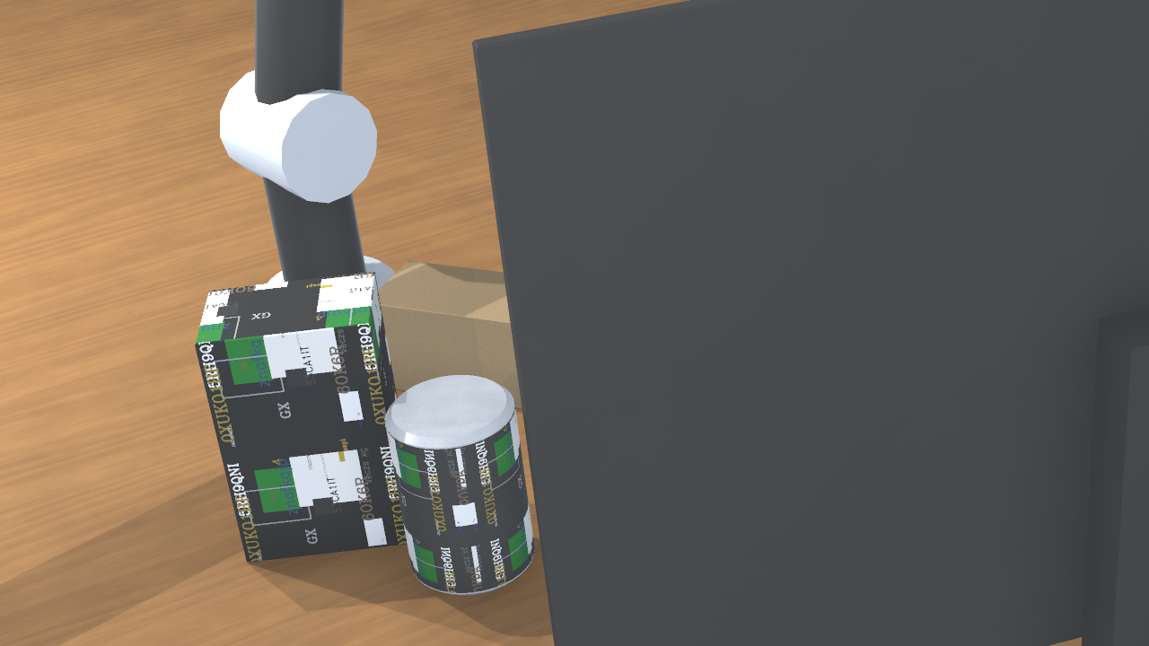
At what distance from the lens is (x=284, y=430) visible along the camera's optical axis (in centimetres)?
103.0

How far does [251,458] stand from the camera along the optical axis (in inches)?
40.88

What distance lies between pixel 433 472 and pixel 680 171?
0.41 m

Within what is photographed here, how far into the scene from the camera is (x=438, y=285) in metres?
1.22

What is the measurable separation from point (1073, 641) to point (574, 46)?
20.37 inches

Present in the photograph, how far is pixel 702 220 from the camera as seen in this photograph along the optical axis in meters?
0.62

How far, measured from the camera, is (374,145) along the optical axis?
4.080ft

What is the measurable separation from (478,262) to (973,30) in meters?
0.81

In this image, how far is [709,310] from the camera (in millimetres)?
640

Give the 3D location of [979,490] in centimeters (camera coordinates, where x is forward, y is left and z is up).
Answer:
(71.1, -16.3, -6.7)

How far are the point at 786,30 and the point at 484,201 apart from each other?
2.968 feet

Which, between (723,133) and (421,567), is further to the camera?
(421,567)

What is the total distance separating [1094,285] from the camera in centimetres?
67.7

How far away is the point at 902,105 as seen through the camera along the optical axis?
0.62m

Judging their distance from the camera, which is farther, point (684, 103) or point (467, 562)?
point (467, 562)

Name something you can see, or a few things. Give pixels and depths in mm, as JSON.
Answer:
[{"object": "box", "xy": [303, 414], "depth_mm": 1025}]

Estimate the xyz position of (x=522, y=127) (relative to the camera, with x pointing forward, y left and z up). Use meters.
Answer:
(0.589, 0.017, 0.065)
